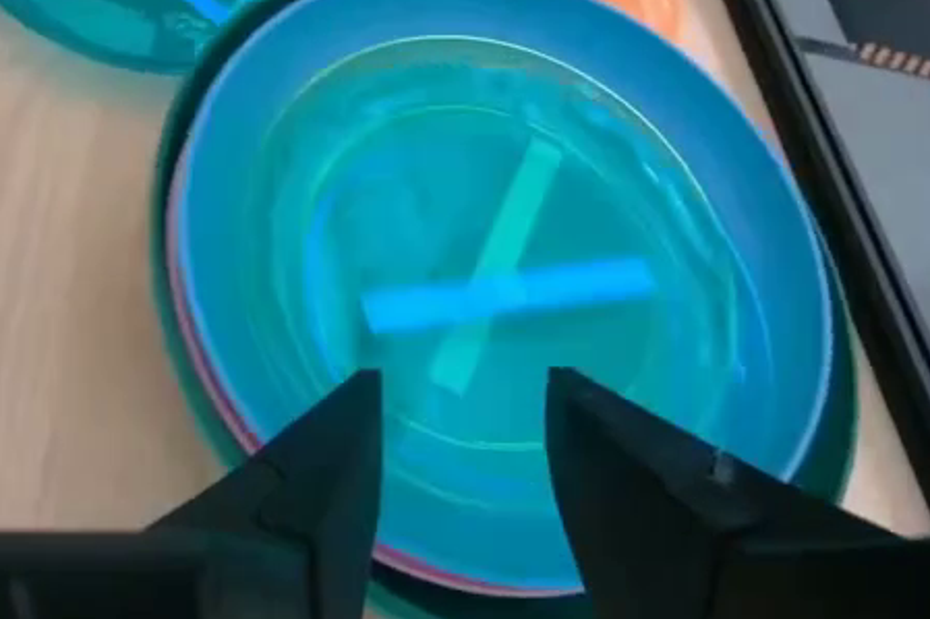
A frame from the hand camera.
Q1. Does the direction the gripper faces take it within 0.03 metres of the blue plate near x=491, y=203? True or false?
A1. true

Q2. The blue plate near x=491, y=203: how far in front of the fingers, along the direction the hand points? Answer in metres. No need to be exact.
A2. 0.12

